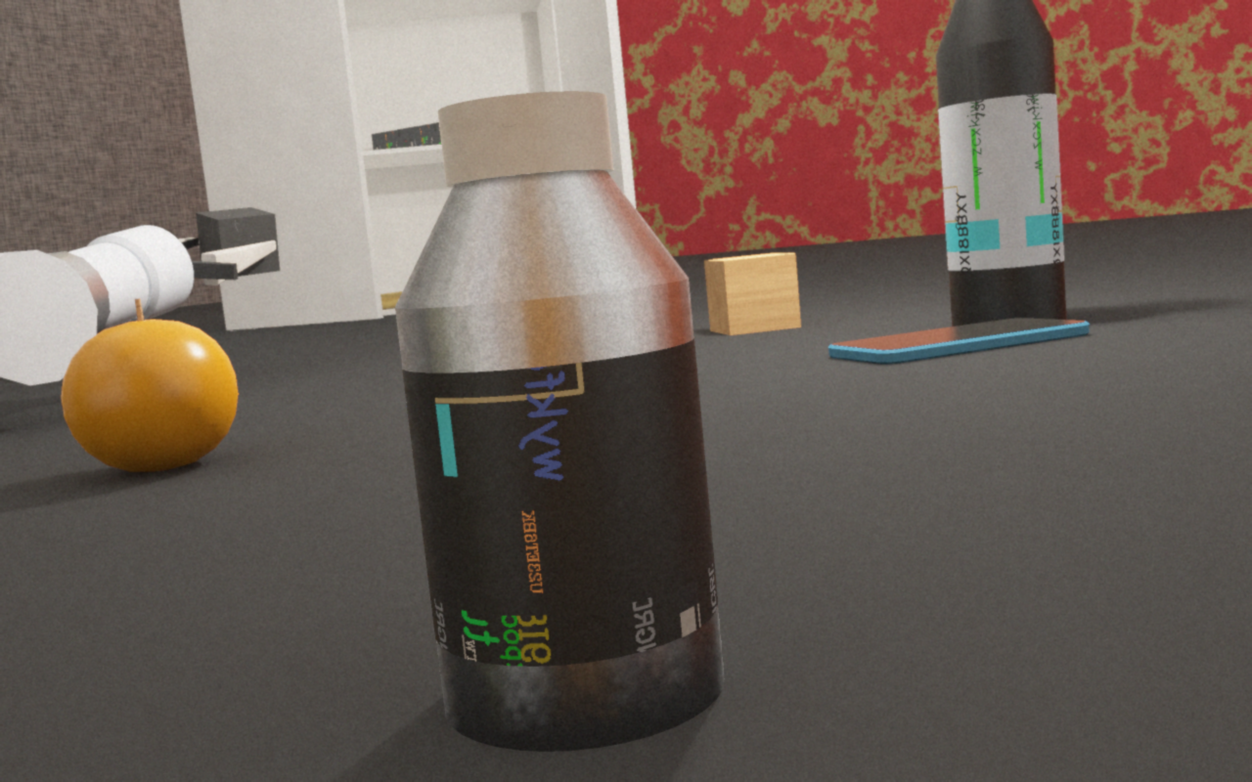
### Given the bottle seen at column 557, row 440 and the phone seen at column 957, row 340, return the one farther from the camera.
the phone

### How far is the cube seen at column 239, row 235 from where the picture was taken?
99.3 centimetres

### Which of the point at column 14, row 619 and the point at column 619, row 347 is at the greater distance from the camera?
the point at column 14, row 619

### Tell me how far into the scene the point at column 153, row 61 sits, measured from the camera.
388.2 centimetres

